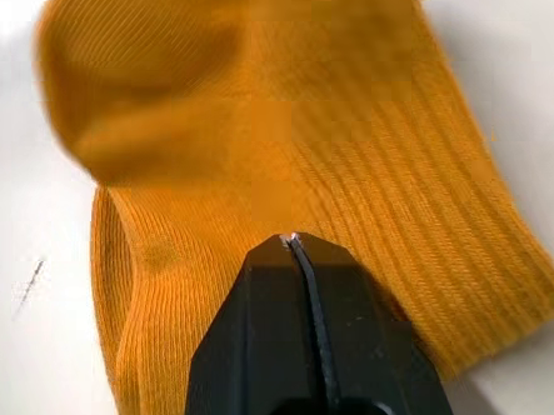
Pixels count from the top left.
depth at point [71, 259] ... 154 mm
point [218, 110] depth value ... 118 mm
point [339, 228] camera distance ... 96 mm
